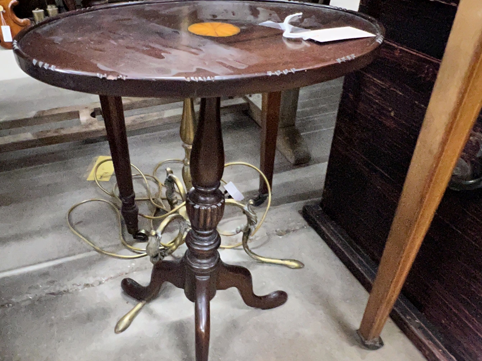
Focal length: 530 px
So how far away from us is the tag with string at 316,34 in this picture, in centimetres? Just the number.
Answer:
58.3
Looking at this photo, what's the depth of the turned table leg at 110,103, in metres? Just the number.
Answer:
0.886
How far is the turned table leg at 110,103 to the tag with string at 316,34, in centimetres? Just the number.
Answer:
41.8
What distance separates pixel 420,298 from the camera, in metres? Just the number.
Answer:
0.852
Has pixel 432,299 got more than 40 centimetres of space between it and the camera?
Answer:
yep
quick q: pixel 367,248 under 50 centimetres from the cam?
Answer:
nope
